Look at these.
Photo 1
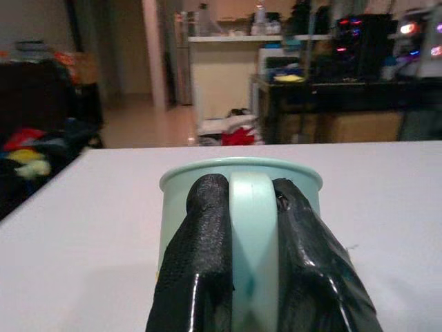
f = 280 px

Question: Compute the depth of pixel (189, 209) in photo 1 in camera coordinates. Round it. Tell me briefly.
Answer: Roughly 7 cm from the viewpoint.

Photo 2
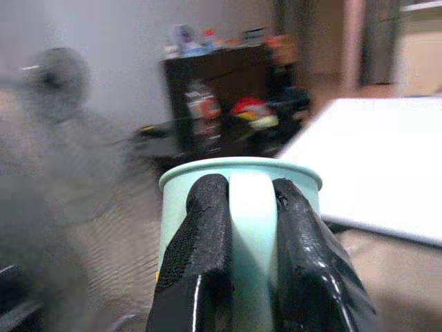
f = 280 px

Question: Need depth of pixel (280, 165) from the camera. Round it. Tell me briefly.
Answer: It's 10 cm away.

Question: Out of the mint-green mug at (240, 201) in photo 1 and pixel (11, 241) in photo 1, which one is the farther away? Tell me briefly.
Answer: That's pixel (11, 241) in photo 1.

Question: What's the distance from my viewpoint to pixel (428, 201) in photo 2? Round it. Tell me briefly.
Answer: Estimated at 39 cm.

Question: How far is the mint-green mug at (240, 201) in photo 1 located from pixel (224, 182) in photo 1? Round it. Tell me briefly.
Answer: About 1 cm apart.

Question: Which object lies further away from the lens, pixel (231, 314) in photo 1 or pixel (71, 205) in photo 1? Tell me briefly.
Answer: Pixel (71, 205) in photo 1 is the more distant one.

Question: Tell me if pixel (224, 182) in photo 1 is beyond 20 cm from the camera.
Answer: no

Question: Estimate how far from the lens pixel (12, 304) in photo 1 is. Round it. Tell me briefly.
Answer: That's 27 cm.

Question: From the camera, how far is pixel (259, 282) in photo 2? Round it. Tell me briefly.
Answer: Close to 7 cm.

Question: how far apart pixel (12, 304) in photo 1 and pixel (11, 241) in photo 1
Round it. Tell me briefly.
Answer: Straight line: 12 cm.

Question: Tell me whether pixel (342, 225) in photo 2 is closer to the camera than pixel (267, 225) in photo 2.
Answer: no

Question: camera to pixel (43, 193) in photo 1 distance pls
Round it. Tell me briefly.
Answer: The camera is 48 cm from pixel (43, 193) in photo 1.

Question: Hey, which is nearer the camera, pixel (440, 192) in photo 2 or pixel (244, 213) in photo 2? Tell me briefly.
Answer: Going with pixel (244, 213) in photo 2.

